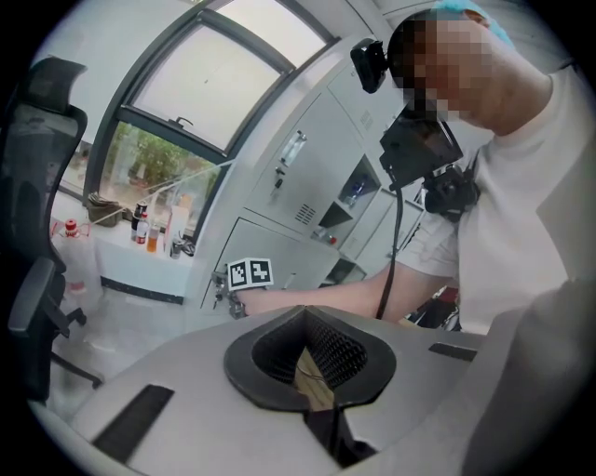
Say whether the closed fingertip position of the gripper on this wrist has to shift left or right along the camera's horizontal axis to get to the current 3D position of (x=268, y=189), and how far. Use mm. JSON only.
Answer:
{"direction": "left", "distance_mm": 106}

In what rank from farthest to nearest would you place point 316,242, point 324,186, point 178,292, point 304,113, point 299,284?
point 178,292 → point 299,284 → point 316,242 → point 324,186 → point 304,113

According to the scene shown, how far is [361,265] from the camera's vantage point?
2.226ft

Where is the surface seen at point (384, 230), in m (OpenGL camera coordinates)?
(0.410, 0.035, -0.648)

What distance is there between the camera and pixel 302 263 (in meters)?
0.630

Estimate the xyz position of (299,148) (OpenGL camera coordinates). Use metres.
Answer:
(-0.009, 0.262, -0.374)

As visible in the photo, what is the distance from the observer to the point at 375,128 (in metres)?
0.466

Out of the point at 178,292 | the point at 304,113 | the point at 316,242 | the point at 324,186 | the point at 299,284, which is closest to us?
the point at 304,113

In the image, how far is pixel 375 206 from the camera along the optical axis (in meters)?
0.689

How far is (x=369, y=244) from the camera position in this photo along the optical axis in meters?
0.677

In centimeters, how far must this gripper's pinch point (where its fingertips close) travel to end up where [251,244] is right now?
38.5

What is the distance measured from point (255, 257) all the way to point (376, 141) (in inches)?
27.30

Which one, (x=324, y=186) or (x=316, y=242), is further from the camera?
(x=316, y=242)

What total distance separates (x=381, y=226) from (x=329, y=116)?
0.542 meters

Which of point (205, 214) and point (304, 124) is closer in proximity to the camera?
point (304, 124)

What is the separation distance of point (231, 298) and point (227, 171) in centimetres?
87.6

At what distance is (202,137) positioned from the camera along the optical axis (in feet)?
2.228

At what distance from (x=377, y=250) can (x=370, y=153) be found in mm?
453

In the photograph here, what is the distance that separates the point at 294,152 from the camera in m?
0.375

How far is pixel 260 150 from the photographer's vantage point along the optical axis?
35.5 cm

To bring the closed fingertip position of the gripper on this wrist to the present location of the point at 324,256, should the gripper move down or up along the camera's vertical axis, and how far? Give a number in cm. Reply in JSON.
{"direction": "down", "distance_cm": 4.2}

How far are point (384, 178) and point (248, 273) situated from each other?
2.482 feet

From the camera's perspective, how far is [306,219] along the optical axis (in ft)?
1.710

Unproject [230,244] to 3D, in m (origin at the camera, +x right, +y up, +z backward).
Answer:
(-0.225, -0.025, -0.412)

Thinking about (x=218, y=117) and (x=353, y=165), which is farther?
(x=218, y=117)

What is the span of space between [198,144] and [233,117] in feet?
0.951

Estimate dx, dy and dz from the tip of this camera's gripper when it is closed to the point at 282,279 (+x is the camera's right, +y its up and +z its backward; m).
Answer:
(-0.097, -0.139, -0.506)
